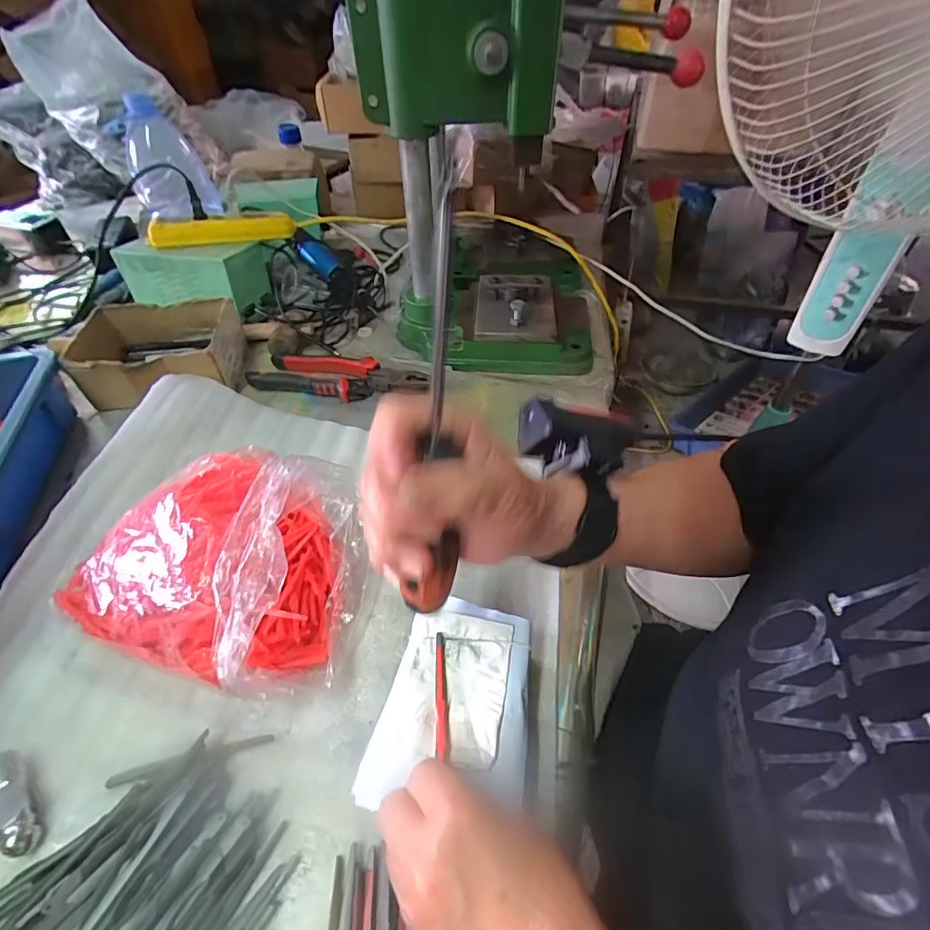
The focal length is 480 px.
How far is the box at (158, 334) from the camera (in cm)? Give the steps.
Opposite edges: (60, 366), (244, 335)
Actual size ≈ 22.3 cm
Size in the image = √((244 - 60)² + (366 - 335)²) = 187 px
Depth = focal length × actual size / size in the image = 480 × 22.3 / 187 = 57.2 cm
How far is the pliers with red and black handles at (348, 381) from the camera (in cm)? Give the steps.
Opposite edges: (245, 376), (428, 383)
Actual size ≈ 21.9 cm
Size in the image = √((428 - 245)² + (383 - 376)²) = 183 px
Depth = focal length × actual size / size in the image = 480 × 21.9 / 183 = 57.4 cm
